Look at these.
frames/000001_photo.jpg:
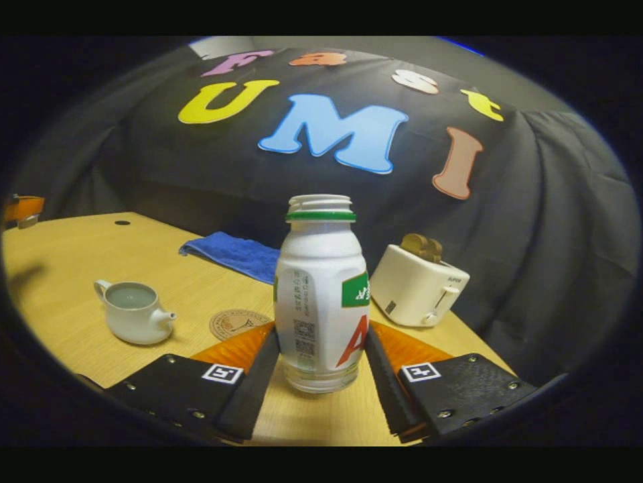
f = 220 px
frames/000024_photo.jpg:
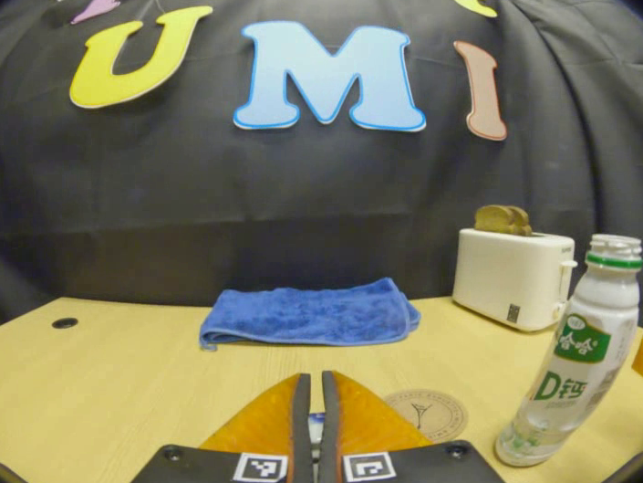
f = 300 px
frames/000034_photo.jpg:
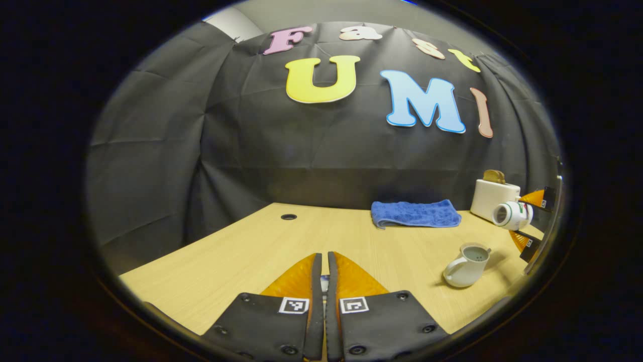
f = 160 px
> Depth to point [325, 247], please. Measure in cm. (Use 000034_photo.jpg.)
Roughly 36.9cm.
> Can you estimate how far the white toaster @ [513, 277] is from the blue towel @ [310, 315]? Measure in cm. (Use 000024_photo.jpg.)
Approximately 35.5cm.
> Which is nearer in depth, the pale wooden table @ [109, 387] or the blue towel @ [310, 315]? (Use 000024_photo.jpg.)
The pale wooden table, it seems.
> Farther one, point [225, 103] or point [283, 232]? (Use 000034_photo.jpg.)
The more distant is point [225, 103].
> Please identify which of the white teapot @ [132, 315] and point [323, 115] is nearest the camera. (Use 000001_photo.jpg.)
Should be the white teapot @ [132, 315].
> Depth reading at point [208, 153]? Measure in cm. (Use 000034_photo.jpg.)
About 66.1cm from the camera.
